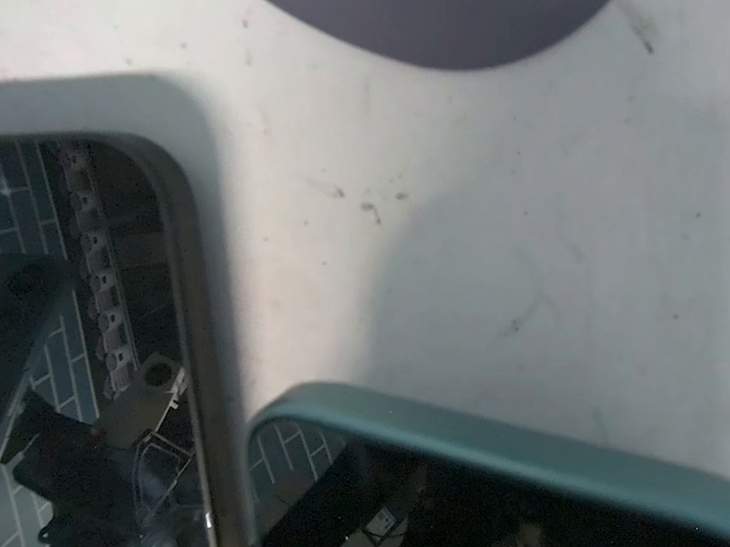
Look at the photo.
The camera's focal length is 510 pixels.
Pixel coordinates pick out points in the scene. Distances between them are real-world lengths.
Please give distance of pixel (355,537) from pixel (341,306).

Close to 35 mm.

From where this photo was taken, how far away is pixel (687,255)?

That's 78 mm.

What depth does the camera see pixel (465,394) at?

It's 93 mm away.

